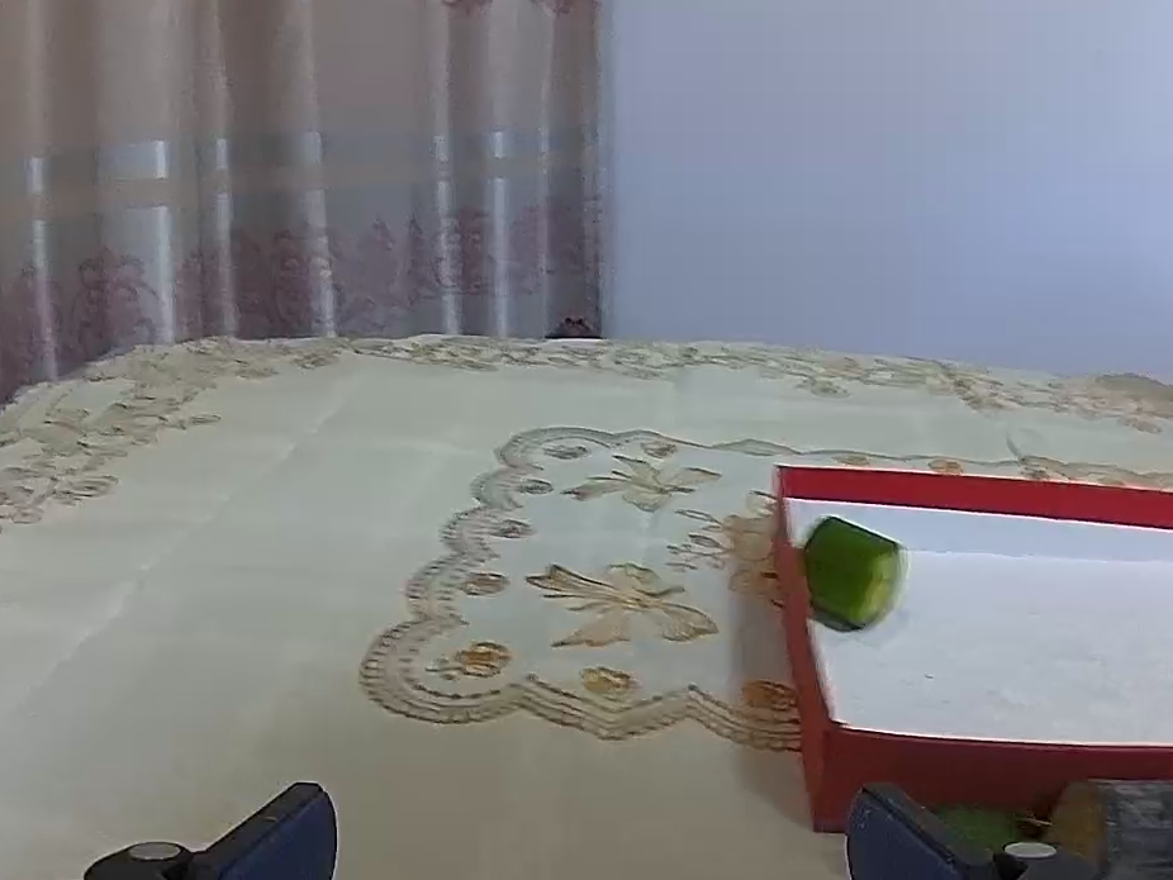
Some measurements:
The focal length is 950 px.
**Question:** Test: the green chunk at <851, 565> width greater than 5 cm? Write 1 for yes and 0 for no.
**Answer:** 0

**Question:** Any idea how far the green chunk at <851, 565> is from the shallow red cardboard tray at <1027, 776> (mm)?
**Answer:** The distance is about 117 mm.

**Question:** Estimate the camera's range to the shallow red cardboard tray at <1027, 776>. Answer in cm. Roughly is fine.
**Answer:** I'd estimate 22 cm.

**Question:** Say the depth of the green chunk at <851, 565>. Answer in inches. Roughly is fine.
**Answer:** Approximately 13 in.

